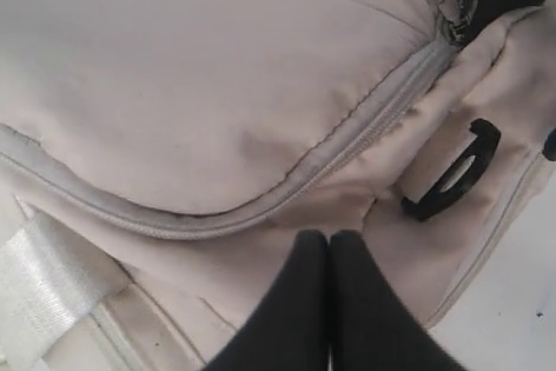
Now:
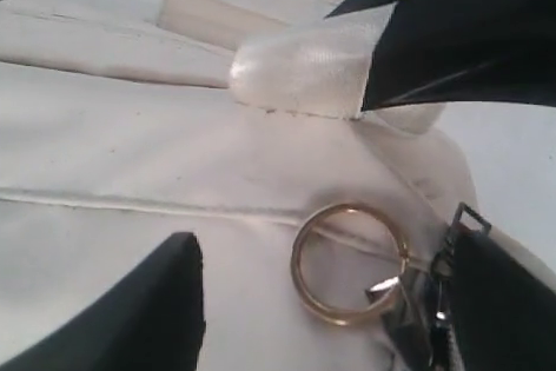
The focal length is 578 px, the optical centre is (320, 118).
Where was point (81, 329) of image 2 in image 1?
on the gripper
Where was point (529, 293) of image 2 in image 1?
on the gripper
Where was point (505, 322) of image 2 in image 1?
on the gripper
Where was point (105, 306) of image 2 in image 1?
on the gripper
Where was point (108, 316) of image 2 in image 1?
on the gripper
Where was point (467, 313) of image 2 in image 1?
on the gripper
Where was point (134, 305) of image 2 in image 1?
on the gripper
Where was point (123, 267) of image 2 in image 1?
out of view
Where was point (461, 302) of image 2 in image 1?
on the gripper
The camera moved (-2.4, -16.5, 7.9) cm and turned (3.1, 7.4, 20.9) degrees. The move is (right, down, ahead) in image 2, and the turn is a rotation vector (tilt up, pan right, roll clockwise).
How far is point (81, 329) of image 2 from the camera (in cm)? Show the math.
Same point in image 1: it moves with the camera, so can't triangulate
Depth by eye ≈ 8.1 cm
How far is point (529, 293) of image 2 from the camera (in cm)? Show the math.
Same point in image 1: it moves with the camera, so can't triangulate
Depth by eye ≈ 9.0 cm
